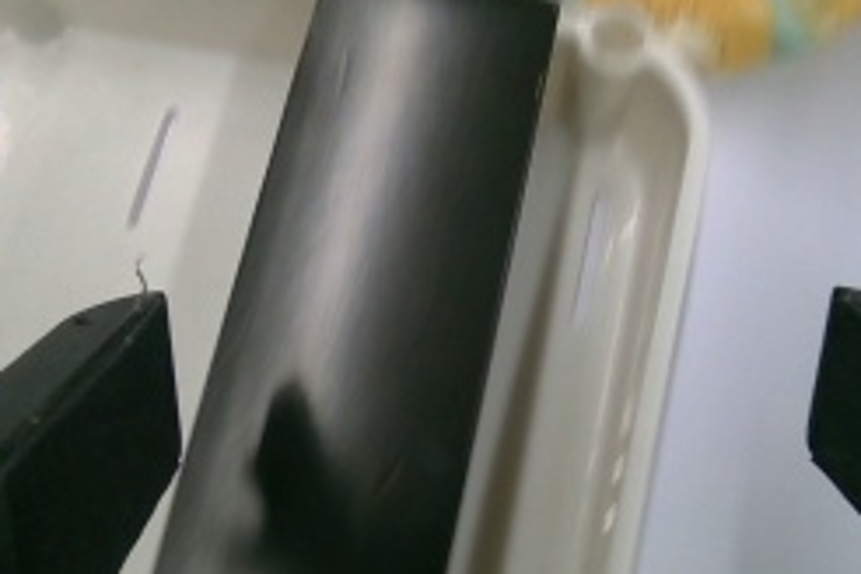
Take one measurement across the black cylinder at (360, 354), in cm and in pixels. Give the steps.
True size ≈ 4.7 cm
Opposite edges: (224, 325), (480, 381)
Size in pixels = √((480 - 224)² + (381 - 325)²) = 262 px
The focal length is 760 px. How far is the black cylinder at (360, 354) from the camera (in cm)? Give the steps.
Depth = focal length × true size / size in pixels = 760 × 4.7 / 262 = 13.6 cm
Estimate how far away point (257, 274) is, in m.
0.137
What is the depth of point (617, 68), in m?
0.167
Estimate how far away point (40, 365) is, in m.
0.077
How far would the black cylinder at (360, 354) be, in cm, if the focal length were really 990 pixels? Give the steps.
Depth = focal length × true size / size in pixels = 990 × 4.7 / 262 = 17.8 cm
